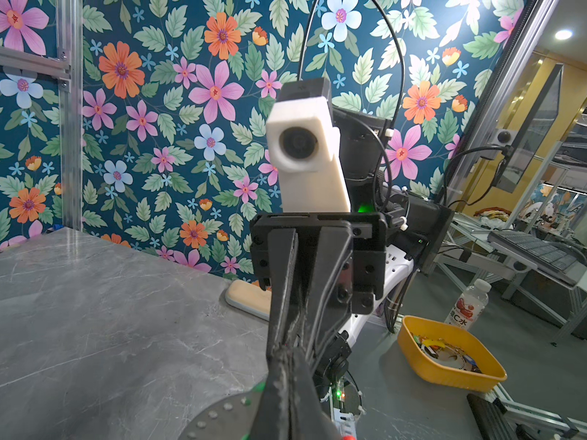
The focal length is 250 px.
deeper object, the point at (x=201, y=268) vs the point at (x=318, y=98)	point at (x=201, y=268)
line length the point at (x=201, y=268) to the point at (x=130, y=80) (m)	0.53
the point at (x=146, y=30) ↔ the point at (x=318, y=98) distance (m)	0.70
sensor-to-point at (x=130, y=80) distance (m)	0.64
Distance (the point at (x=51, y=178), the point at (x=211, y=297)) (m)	0.54
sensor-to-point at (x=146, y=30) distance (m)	0.60
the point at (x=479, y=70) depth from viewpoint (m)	0.57
